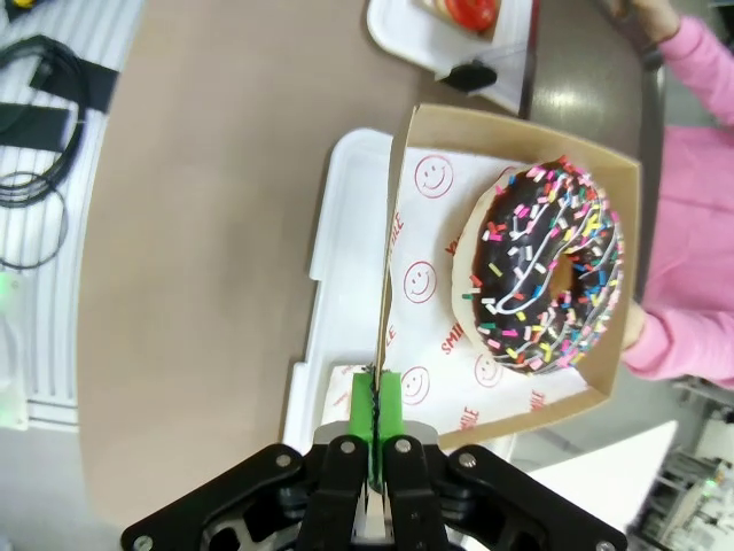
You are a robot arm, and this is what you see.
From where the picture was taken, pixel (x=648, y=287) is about 25.7 inches away.
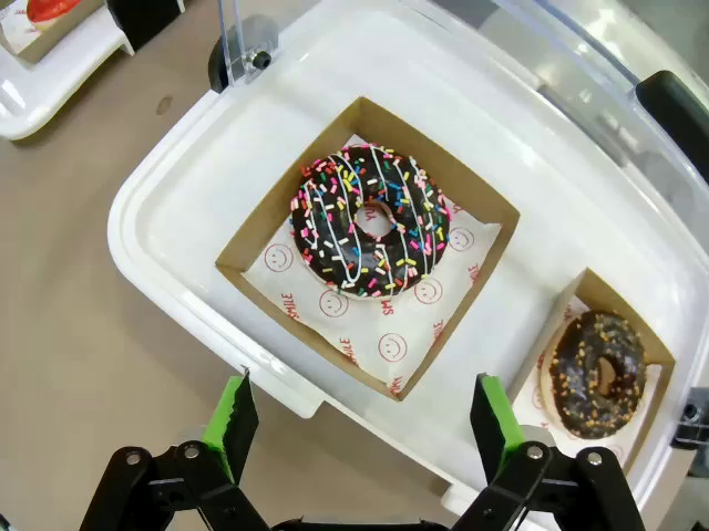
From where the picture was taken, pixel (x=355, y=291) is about 8.6 inches away.
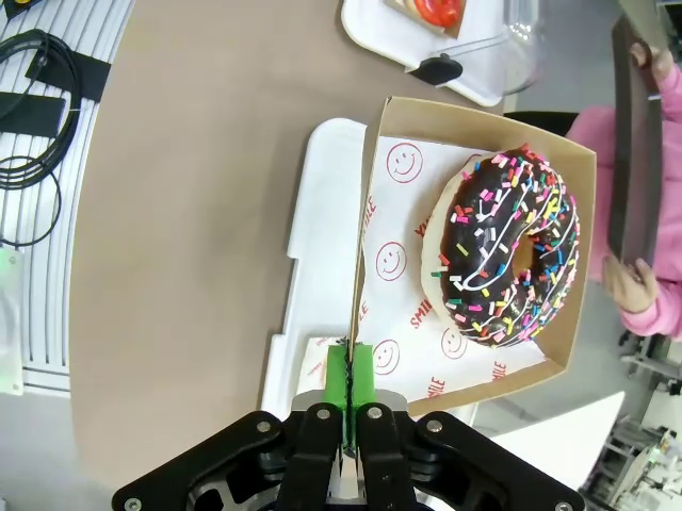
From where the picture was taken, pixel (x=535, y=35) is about 14.5 inches away.
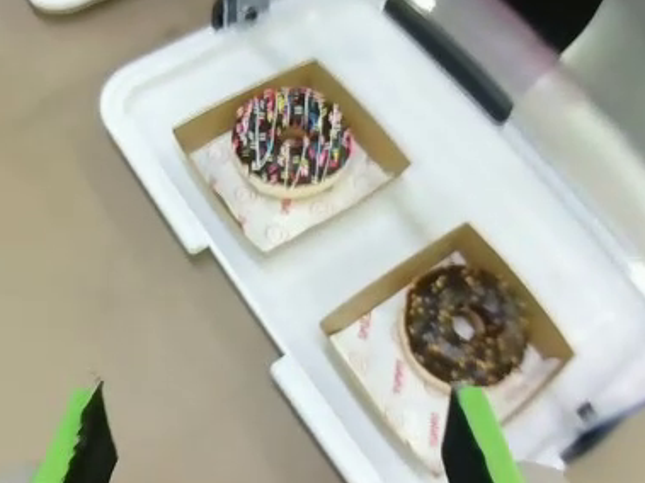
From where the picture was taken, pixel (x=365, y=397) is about 16.3 inches away.
